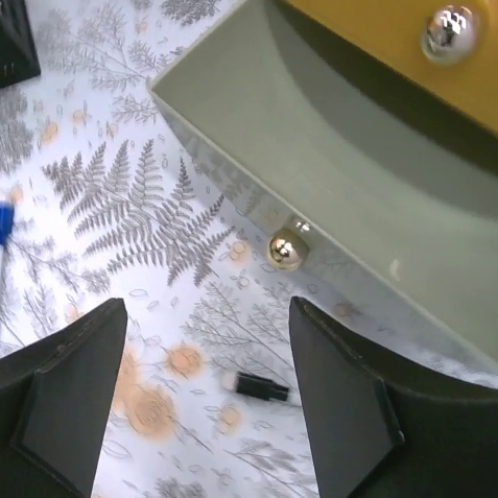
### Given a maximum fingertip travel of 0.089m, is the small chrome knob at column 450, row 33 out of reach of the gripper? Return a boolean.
true

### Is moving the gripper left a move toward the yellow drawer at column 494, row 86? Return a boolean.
false

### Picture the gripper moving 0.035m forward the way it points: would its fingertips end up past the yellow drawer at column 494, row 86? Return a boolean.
false

